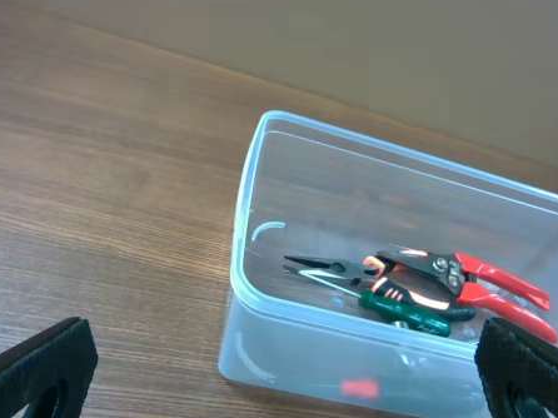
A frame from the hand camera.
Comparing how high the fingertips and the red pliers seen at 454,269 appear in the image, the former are lower.
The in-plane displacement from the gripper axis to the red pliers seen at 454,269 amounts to 14.6 cm to the right and 14.6 cm down.
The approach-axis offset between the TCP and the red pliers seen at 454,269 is 22.3 cm.
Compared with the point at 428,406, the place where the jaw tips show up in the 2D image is higher.
